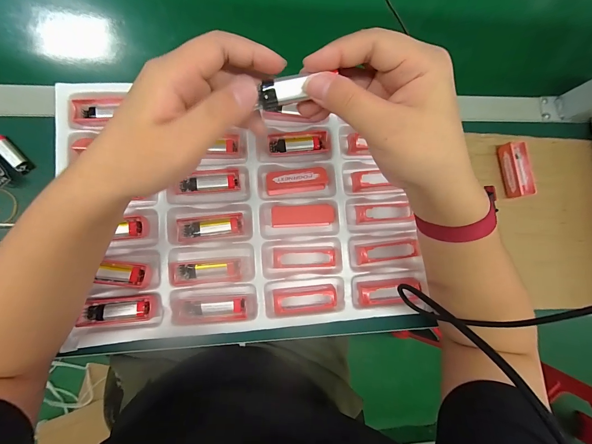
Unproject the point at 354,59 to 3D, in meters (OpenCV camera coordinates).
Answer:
(0.038, -0.107, 0.187)

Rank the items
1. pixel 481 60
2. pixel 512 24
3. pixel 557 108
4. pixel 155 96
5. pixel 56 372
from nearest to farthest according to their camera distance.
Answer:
pixel 155 96 < pixel 557 108 < pixel 56 372 < pixel 512 24 < pixel 481 60

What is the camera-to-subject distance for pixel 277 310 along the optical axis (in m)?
0.341

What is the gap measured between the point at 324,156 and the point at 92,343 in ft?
1.159

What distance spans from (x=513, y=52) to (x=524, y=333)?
150.2cm

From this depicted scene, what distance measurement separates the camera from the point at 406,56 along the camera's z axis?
0.176 metres

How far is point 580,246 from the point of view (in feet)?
1.385

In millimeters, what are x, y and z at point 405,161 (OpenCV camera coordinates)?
(73, -41, 191)

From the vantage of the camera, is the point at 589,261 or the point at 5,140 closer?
the point at 5,140

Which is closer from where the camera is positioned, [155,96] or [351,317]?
[155,96]

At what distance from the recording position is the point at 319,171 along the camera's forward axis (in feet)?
1.209

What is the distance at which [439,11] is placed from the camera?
0.741 meters

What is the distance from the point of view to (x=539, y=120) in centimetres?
45.5

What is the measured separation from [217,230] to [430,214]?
24.1 cm

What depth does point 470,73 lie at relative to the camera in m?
1.533

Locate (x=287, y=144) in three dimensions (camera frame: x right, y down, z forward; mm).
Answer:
(-11, -102, 374)

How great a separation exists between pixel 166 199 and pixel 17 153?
0.662 feet

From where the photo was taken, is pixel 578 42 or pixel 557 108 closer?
pixel 557 108

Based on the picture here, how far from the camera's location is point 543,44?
113.6 cm

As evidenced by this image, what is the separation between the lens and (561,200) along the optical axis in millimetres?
425

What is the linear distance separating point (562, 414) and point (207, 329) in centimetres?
190.5

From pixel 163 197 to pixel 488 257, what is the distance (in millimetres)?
358

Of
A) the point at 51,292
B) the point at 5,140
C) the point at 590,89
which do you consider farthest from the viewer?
the point at 590,89
